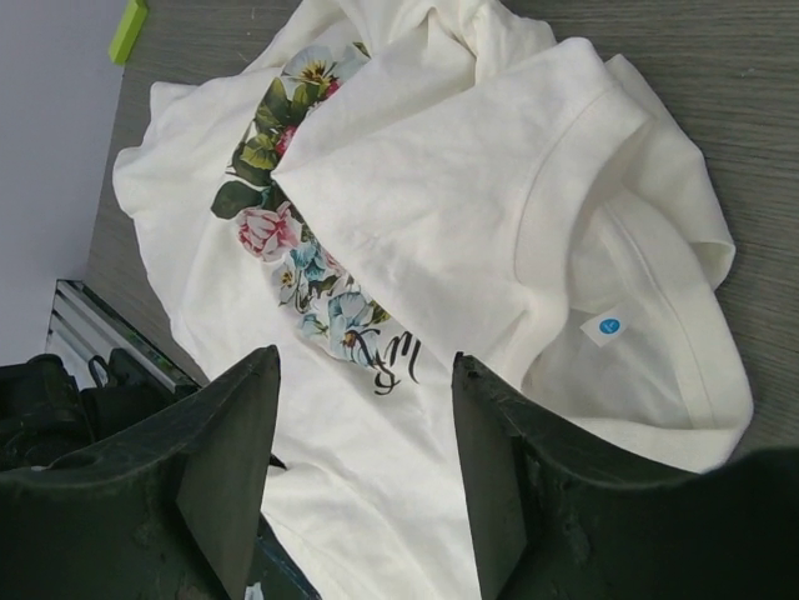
Quick one: fingertip distance to the fabric at 416,196? Answer in centimetres. Round it. Say it as you would aloud.
Answer: Ten centimetres.
